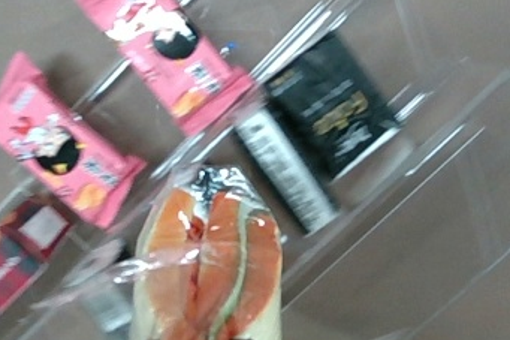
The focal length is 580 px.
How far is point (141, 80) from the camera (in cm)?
44.5
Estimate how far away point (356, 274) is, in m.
0.48
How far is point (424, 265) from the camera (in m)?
0.47
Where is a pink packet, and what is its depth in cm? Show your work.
Pixel: (184, 71)
Opposite edges: (133, 65), (186, 18)
Span in the image = √((186 - 133)² + (65 - 18)²) = 71 px
True span ≈ 4.6 cm
Distance from the camera = focal length × true span / span in the image = 580 × 4.6 / 71 = 37.6 cm
